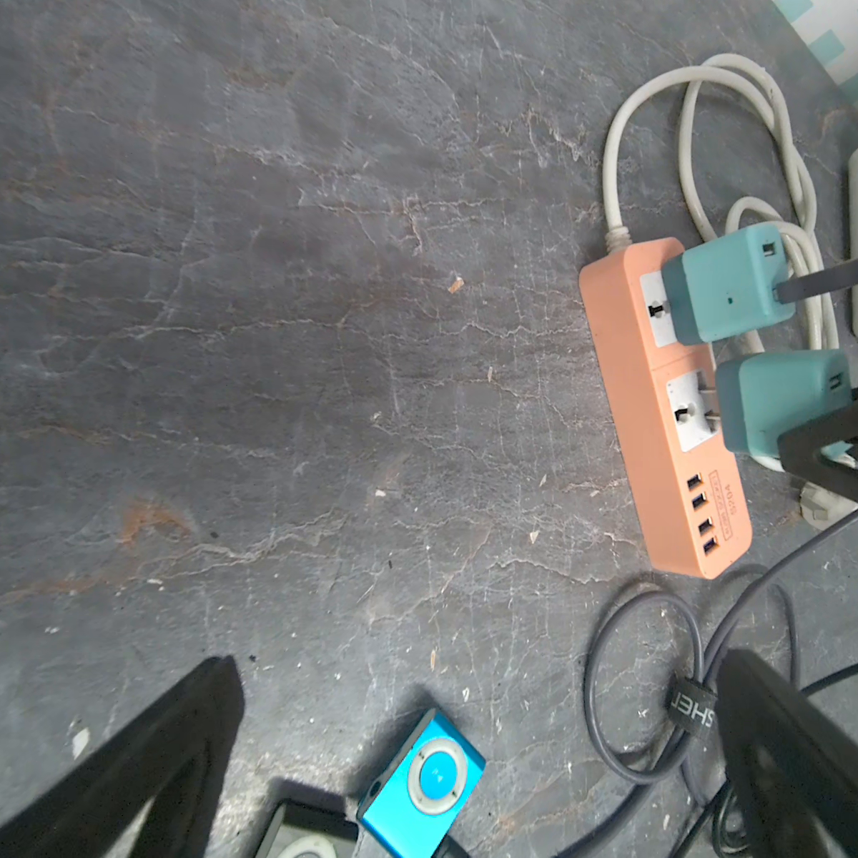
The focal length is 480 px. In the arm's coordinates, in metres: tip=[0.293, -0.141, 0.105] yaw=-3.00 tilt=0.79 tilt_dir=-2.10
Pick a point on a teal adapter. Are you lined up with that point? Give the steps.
Teal adapter: pixel (721, 278)
Where the gripper would land if it went straight down: (336, 594)
Gap right in the image ≈ 0.148 m
Gap up in the image ≈ 0.120 m
Image right, in the arm's axes = (cos(yaw), sin(yaw)) = (cos(-3.00), sin(-3.00)) = (-0.990, -0.141)
Image up, in the arm's axes = (-sin(yaw), cos(yaw)) = (0.141, -0.990)
Move = gap right * image right + gap up * image up = 0.148 * (-0.990, -0.141) + 0.120 * (0.141, -0.990) = (-0.130, -0.140) m
New position = tip + move = (0.293, -0.141) + (-0.130, -0.140) = (0.163, -0.281) m
Length of the move = sqrt((-0.130)^2 + (-0.140)^2) = 0.191 m
Lined up (within 0.02 m)? 0.191 >= 0.02, so no
